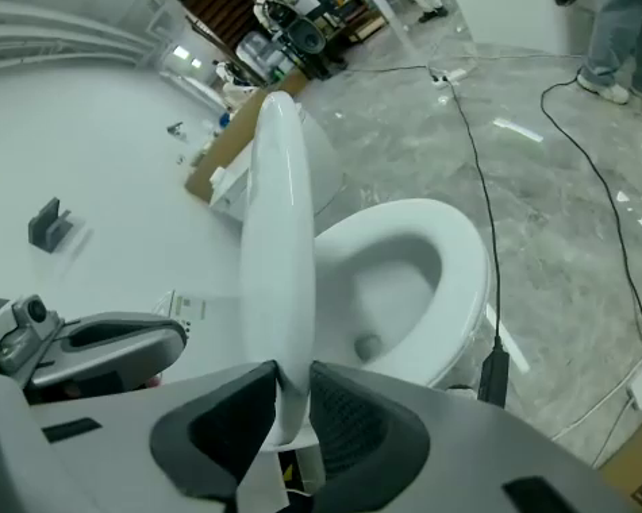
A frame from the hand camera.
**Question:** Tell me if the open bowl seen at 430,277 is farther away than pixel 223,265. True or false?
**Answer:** False.

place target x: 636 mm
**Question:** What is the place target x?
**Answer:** 636 mm

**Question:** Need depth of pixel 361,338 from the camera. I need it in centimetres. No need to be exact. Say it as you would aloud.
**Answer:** Fifty-six centimetres.

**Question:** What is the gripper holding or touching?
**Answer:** It appears to be gripping the raised white toilet seat or lid.

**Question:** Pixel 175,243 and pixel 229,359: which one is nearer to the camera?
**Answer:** Pixel 229,359.

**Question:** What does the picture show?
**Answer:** A gripper's jaws are at the raised seat or lid of a white toilet in a workshop-like room.

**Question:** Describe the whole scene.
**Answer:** A white toilet with its seat or lid raised stands on a shiny grey floor beside a pale wall, with a gripper's jaws in the foreground. Black cables run across the floor, and part of a person's leg and shoe shows at the upper right. Equipment and cardboard are visible in the background.

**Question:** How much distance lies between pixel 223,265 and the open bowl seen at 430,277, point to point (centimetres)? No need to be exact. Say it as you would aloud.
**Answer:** One hundred centimetres.

